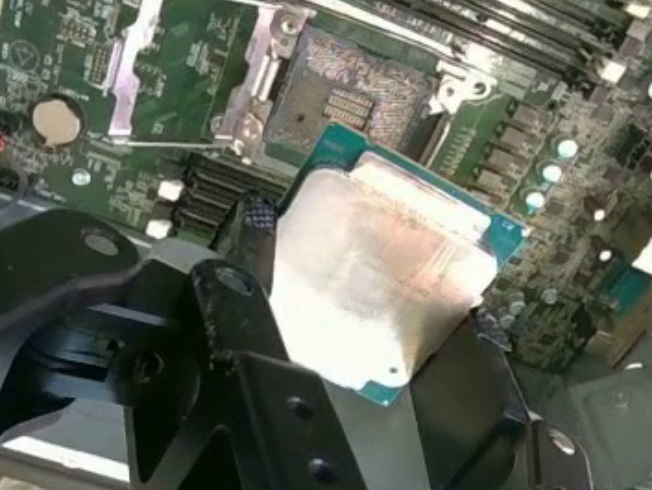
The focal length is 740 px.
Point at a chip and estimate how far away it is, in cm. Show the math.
Pixel: (379, 269)
Edge pixels: (280, 218), (458, 323)
Apparent span = sqrt((458 - 280)^2 + (323 - 218)^2) = 207 px
True span ≈ 4.2 cm
Distance from the camera = focal length * true span / apparent span = 740 * 4.2 / 207 = 15.0 cm
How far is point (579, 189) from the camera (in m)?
0.327
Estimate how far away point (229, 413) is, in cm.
8.6
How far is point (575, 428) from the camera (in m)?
0.319
